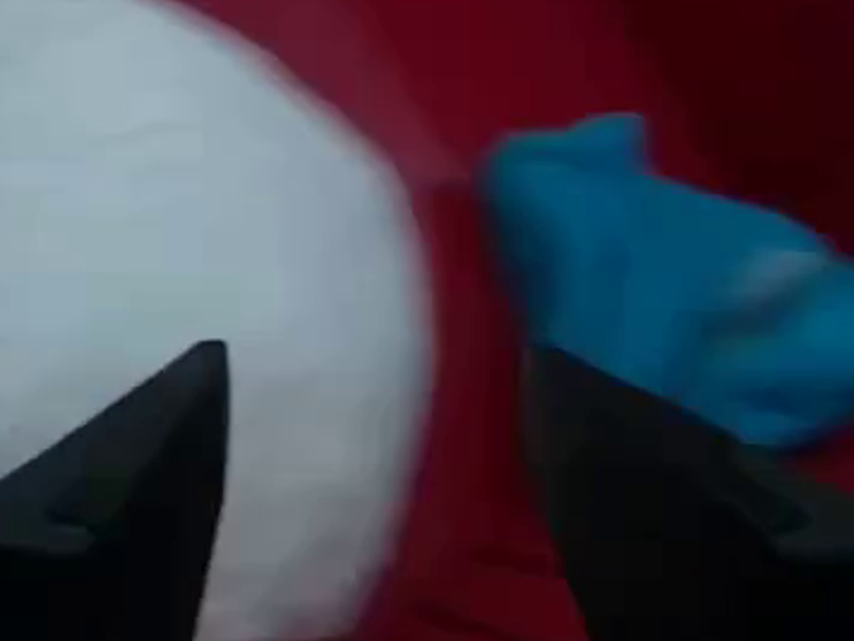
| L/R of the bright blue cloth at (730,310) w.r.t. gripper | Right |
| end effector to the bright blue cloth axial | 14.6 cm |
